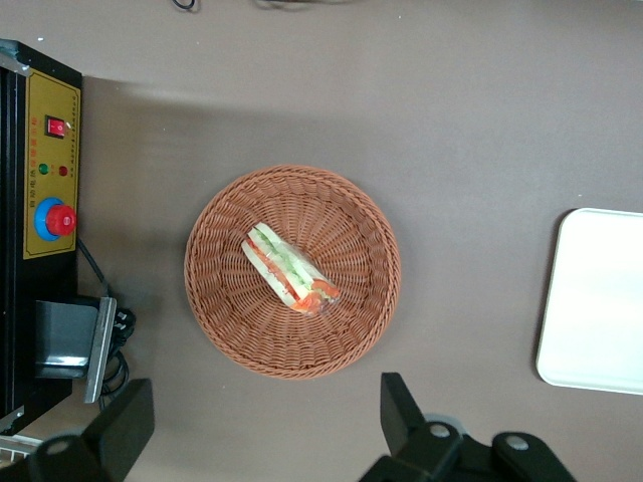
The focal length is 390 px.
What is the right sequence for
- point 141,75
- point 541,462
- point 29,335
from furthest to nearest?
point 141,75 > point 29,335 > point 541,462

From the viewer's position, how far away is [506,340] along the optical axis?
0.58 m

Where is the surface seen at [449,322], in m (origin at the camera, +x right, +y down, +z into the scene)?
(0.187, 0.115, 0.581)

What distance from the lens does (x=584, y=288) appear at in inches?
22.13

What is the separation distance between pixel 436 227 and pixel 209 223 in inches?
12.62

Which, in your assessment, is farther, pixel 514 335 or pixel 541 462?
pixel 514 335

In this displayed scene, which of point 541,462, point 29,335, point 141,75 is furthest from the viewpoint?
point 141,75

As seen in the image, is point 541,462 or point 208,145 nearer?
point 541,462

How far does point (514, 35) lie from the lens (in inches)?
20.91

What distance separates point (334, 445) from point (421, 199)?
405 millimetres

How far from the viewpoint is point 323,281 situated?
0.48 metres

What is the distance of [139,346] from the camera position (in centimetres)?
60.6

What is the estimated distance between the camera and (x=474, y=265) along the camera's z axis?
0.57 m

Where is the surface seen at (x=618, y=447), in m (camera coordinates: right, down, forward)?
(0.447, 0.306, 0.591)

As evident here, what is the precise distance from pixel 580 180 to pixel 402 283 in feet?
0.95

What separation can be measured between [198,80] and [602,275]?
2.120 feet

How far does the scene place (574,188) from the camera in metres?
0.55

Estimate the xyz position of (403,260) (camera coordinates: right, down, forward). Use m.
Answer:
(0.116, 0.021, 0.572)

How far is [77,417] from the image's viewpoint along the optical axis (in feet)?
2.05

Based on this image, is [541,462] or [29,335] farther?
[29,335]

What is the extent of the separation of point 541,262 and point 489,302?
9.3 cm

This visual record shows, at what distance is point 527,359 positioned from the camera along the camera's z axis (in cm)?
58.2

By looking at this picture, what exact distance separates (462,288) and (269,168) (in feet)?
1.07
